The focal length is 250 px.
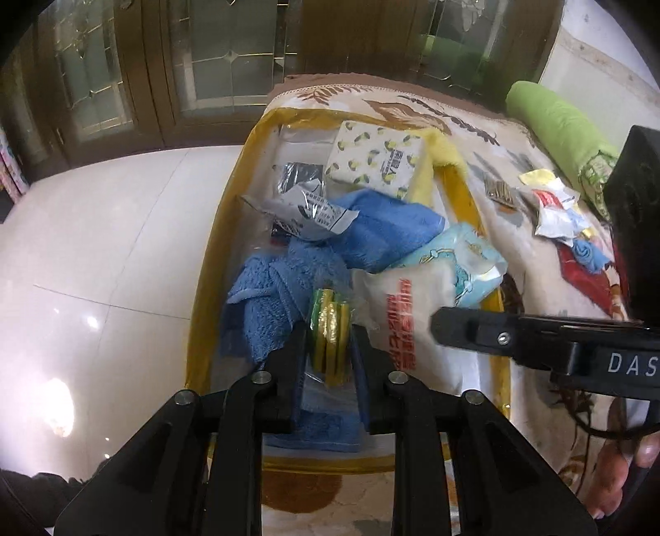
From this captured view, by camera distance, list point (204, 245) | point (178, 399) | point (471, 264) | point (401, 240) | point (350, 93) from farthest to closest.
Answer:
point (204, 245)
point (350, 93)
point (401, 240)
point (471, 264)
point (178, 399)

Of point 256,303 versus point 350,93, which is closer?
point 256,303

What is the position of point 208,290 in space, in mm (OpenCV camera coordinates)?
(-65, 11, 127)

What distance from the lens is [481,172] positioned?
11.60 inches

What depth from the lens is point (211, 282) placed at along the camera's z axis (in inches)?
5.17

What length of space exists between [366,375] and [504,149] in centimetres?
52.9

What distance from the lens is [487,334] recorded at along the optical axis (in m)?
0.087

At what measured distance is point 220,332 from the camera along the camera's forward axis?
13.2cm

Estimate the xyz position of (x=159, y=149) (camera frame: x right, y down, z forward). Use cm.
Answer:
(-81.8, -58.8, 93.9)

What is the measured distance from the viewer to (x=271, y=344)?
12.0 centimetres

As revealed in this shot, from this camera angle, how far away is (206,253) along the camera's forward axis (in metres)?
0.130

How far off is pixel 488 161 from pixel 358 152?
0.291 m

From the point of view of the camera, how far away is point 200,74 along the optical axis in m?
0.683

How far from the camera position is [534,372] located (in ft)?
0.520

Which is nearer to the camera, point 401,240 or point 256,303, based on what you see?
point 256,303

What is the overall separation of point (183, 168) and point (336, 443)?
109.3 cm

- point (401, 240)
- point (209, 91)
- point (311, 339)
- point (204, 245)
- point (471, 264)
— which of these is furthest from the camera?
point (209, 91)

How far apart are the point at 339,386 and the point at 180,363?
0.567 meters

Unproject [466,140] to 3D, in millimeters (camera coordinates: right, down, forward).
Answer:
(237, -221, 344)

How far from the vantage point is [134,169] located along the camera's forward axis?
0.863 meters

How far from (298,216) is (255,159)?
96 millimetres

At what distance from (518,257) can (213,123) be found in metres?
1.142

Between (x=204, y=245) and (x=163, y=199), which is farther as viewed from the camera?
(x=163, y=199)
